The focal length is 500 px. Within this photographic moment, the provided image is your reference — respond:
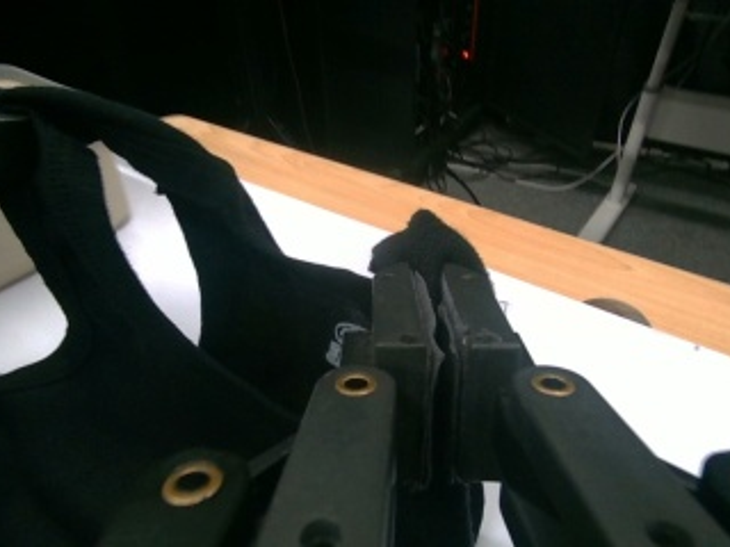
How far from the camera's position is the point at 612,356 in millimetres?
276

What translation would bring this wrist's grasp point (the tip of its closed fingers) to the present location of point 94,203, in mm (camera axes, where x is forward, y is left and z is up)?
(58, 104, 32)

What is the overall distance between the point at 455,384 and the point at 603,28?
1.686 metres

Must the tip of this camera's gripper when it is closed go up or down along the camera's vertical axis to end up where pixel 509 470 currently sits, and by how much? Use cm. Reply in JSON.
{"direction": "down", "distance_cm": 2.0}

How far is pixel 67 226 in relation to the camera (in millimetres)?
164

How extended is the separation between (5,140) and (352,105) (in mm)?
1473

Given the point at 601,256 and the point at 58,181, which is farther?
the point at 601,256

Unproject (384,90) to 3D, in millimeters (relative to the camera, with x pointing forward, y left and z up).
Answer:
(1500, -61, 557)

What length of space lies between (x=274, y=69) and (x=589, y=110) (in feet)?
3.267

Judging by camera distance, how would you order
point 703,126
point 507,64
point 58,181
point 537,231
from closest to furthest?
point 58,181 → point 537,231 → point 703,126 → point 507,64

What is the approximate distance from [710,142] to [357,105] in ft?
3.416

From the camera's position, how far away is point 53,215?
0.532ft

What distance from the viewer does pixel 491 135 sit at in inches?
78.57

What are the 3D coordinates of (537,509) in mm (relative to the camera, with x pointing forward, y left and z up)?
(63, -22, -31)

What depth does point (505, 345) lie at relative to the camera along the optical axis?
7.8cm

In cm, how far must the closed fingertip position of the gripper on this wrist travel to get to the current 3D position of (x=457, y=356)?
3.1

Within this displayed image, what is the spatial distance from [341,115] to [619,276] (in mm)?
1336

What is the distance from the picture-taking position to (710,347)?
303 mm

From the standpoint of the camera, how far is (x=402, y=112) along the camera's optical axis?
1533 mm

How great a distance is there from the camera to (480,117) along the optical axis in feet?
6.508

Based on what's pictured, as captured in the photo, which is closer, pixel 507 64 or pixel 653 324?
pixel 653 324

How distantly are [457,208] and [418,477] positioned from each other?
37.4 cm

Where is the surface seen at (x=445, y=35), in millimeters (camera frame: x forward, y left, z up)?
(1653, -274, 802)

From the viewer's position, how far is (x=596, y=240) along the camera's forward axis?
1417mm

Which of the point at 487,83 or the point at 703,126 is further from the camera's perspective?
the point at 487,83

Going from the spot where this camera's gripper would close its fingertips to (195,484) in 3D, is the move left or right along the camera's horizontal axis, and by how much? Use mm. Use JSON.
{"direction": "left", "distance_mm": 33}

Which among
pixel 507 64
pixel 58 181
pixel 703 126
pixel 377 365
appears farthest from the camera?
pixel 507 64
